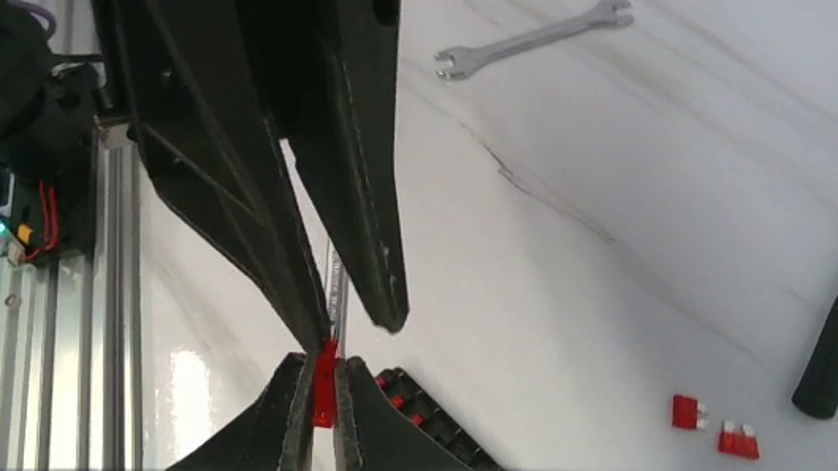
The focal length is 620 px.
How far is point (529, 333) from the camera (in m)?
0.387
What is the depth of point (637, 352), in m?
0.370
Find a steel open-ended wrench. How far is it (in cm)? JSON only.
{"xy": [460, 62], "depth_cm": 49.1}
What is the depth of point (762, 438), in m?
0.337
